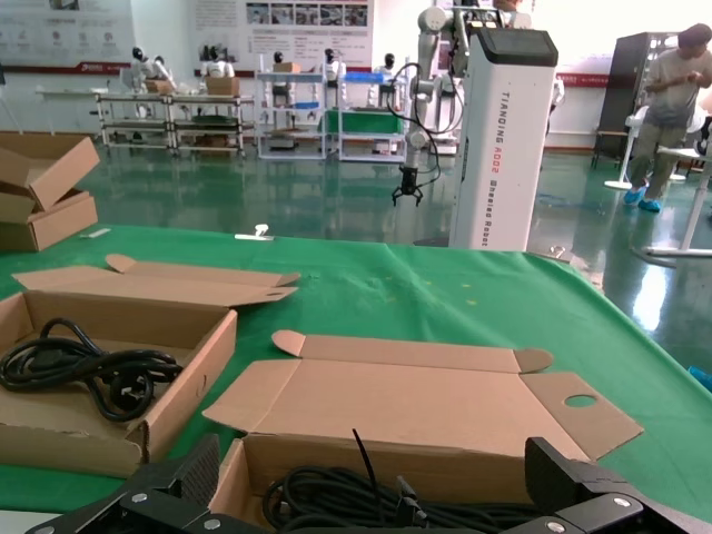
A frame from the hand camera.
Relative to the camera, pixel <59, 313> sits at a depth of 48.4 cm.
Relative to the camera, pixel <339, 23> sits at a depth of 502.9 cm.
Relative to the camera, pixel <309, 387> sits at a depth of 39.3 cm.
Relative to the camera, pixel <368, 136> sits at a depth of 456.2 cm.
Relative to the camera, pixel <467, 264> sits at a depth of 70.1 cm.
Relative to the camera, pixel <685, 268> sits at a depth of 253.3 cm.
